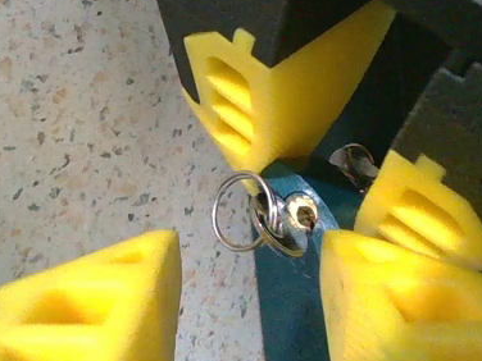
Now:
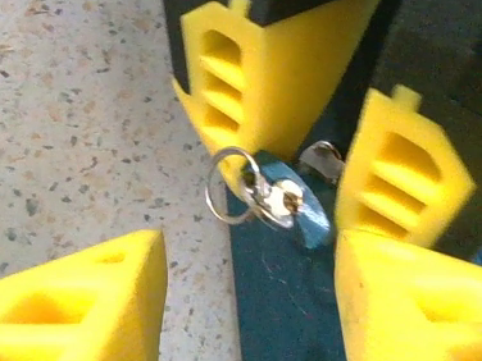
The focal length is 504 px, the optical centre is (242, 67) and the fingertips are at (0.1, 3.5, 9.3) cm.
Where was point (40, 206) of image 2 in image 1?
[1, 219]
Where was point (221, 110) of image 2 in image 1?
[232, 126]
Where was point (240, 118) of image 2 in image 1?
[251, 137]
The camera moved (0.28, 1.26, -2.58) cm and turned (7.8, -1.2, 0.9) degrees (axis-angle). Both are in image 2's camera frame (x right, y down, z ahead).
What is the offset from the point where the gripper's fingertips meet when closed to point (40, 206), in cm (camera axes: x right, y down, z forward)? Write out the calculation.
Match in image 1: (1, 219)
Lens distortion: small
Without the rotation = (1, 219) rotated by (-7.8, 1.2, -0.9) degrees = (5, 300)
Parallax in y = 300 - 206 = 94 px
Pixels from centre = 300 - 67 = 233 px
Depth = (focal length * move down - pixels from centre * move ahead) / parallax = (504 * 1.26 - 233 * (-2.58)) / 94 = (635.04 - (-601.14)) / 94 = 1236.18 / 94 = 13.2 cm
Right of the camera = (x - centre x) * depth / focal length = (40 - 242) * 13.2 / 504 = -5.3 cm
Down from the camera = (y - centre y) * depth / focal length = (206 - 67) * 13.2 / 504 = 3.6 cm
From the fingertips = (right, down, depth) - fingertips = (-5.3, 3.6, 13.2) - (0.1, 3.5, 9.3) = (-5.4, 0.1, 3.9) cm
Would closing now pinch that exact spot? no
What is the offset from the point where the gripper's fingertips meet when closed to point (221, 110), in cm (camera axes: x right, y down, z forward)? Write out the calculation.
Match in image 1: (232, 126)
Lens distortion: small
Without the rotation = (232, 126) rotated by (-7.8, 1.2, -0.9) degrees = (244, 197)
Parallax in y = 197 - 110 = 87 px
Pixels from centre = 197 - 67 = 130 px
Depth = (focal length * move down - pixels from centre * move ahead) / parallax = (504 * 1.26 - 130 * (-2.58)) / 87 = (635.04 - (-335.4)) / 87 = 970.44 / 87 = 11.2 cm
Right of the camera = (x - centre x) * depth / focal length = (221 - 242) * 11.2 / 504 = -0.5 cm
Down from the camera = (y - centre y) * depth / focal length = (110 - 67) * 11.2 / 504 = 1.0 cm
From the fingertips = (right, down, depth) - fingertips = (-0.5, 1.0, 11.2) - (0.1, 3.5, 9.3) = (-0.6, -2.5, 1.9) cm
Would closing now pinch that exact spot? no
